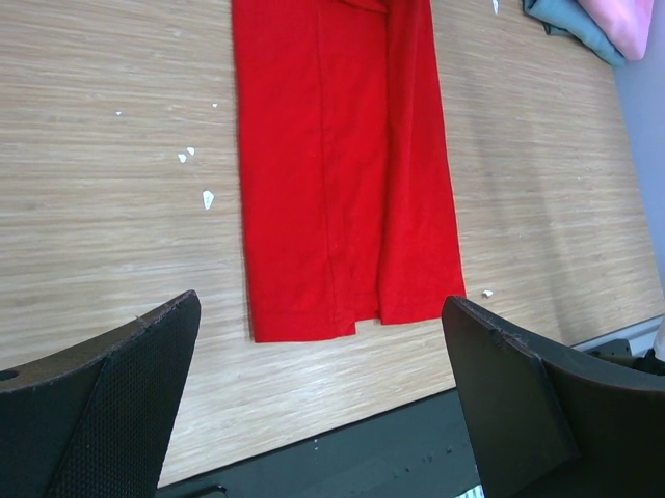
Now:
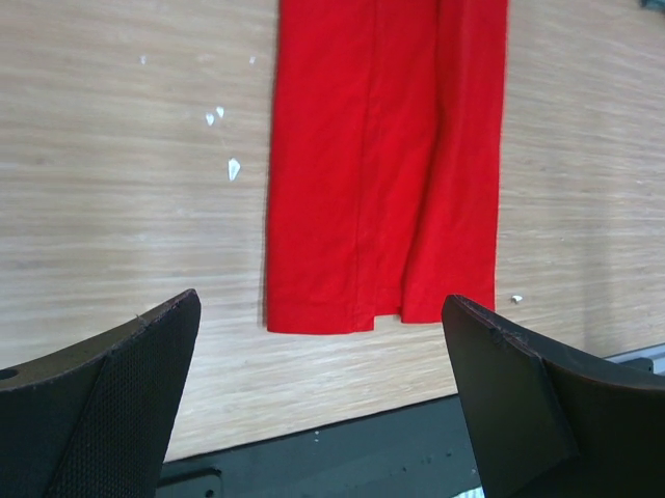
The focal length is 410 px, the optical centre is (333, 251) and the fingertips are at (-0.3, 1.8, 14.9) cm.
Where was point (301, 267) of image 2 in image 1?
[280, 281]
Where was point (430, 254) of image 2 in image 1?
[399, 259]
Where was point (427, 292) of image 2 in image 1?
[401, 294]
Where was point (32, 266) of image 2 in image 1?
[29, 302]
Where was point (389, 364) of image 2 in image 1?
[376, 367]
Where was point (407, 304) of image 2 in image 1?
[385, 307]
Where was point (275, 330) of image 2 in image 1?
[263, 341]
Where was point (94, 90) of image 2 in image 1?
[76, 142]
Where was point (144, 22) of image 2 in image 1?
[117, 82]
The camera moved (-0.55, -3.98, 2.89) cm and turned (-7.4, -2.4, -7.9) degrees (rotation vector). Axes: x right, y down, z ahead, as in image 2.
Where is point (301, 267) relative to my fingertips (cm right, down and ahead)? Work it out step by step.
In image 1: (280, 281)
Lens distortion: small
Corrected for the turn = (280, 281) rotated by (7.4, 2.4, 7.9) degrees = (297, 222)
Parallax in y = 222 - 267 = -45 px
Pixels from centre = 222 - 251 = -29 px
Depth = (focal length * move down - pixels from centre * move ahead) / parallax = (410 * (-3.98) - (-29) * 2.89) / (-45) = (-1631.8 - (-83.81)) / (-45) = -1547.99 / (-45) = 34.4 cm
Right of the camera = (x - centre x) * depth / focal length = (301 - 333) * 34.4 / 410 = -2.7 cm
Down from the camera = (y - centre y) * depth / focal length = (267 - 251) * 34.4 / 410 = 1.3 cm
From the fingertips = (right, down, depth) - fingertips = (-2.7, 1.3, 34.4) - (-0.3, 1.8, 14.9) = (-2.4, -0.5, 19.5) cm
Between the fingers? no
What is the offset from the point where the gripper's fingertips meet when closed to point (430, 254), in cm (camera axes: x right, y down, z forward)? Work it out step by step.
In image 1: (399, 259)
Lens distortion: small
Corrected for the turn = (399, 259) rotated by (7.4, 2.4, 7.9) degrees = (419, 216)
Parallax in y = 216 - 254 = -38 px
Pixels from centre = 216 - 251 = -35 px
Depth = (focal length * move down - pixels from centre * move ahead) / parallax = (410 * (-3.98) - (-35) * 2.89) / (-38) = (-1631.8 - (-101.15)) / (-38) = -1530.65 / (-38) = 40.3 cm
Right of the camera = (x - centre x) * depth / focal length = (430 - 333) * 40.3 / 410 = 9.5 cm
Down from the camera = (y - centre y) * depth / focal length = (254 - 251) * 40.3 / 410 = 0.3 cm
From the fingertips = (right, down, depth) - fingertips = (9.5, 0.3, 40.3) - (-0.3, 1.8, 14.9) = (9.8, -1.5, 25.4) cm
Between the fingers? no
